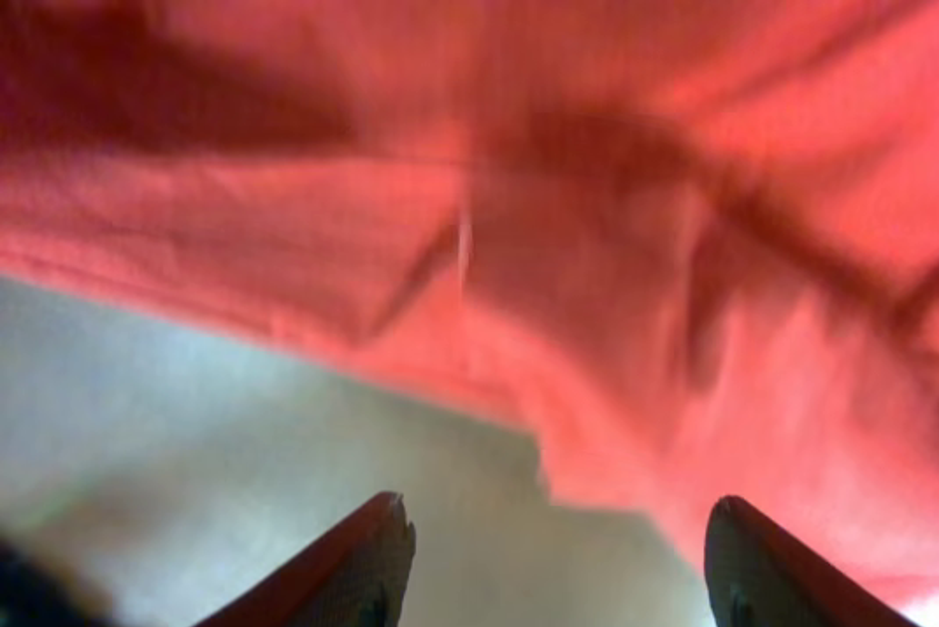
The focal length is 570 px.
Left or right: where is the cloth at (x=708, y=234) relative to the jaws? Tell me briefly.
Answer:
The answer is right.
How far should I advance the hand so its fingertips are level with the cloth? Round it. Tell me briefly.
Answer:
0.11m from the fingertips.
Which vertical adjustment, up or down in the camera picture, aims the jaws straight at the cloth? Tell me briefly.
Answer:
Up, in the camera frame.
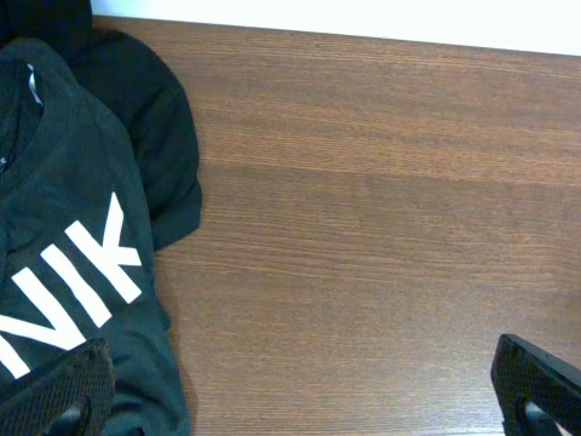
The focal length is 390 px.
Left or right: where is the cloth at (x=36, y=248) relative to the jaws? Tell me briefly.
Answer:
The answer is left.
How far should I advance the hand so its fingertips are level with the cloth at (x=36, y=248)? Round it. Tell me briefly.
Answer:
0.22m from the fingertips.
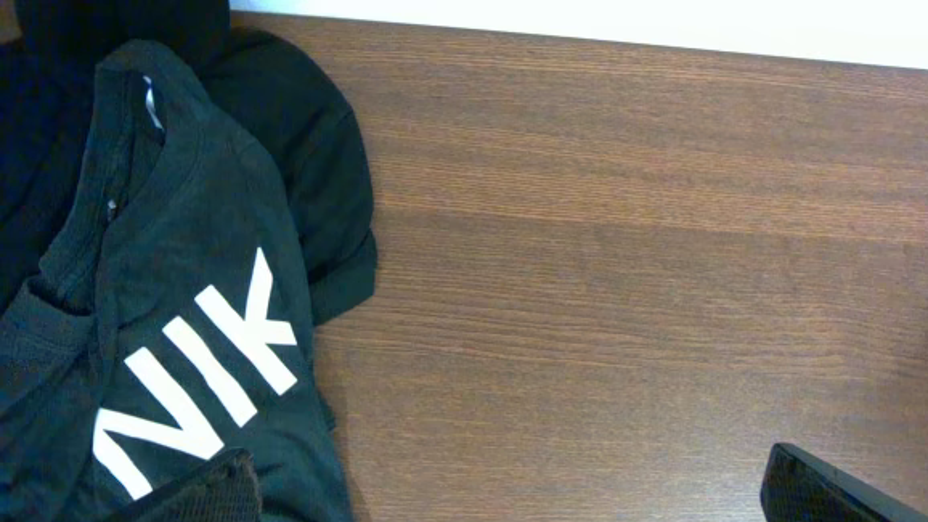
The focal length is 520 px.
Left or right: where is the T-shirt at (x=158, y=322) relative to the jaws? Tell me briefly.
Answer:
The answer is left.
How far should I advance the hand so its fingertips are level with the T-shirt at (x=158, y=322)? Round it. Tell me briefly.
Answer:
0.22m from the fingertips.
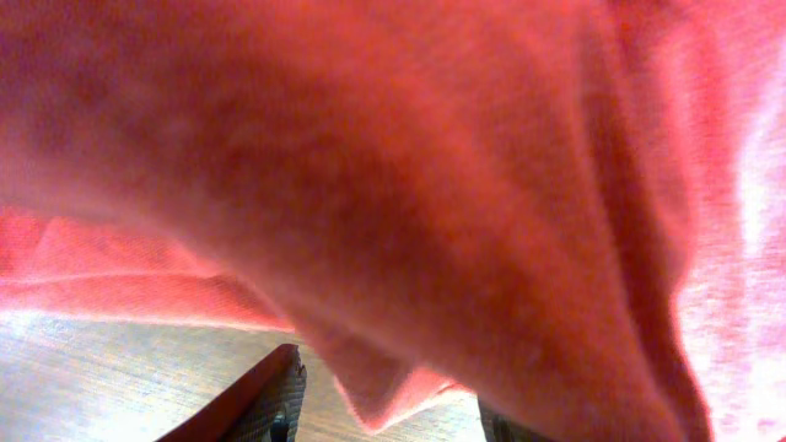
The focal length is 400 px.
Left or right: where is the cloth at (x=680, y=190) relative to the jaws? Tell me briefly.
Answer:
The answer is right.
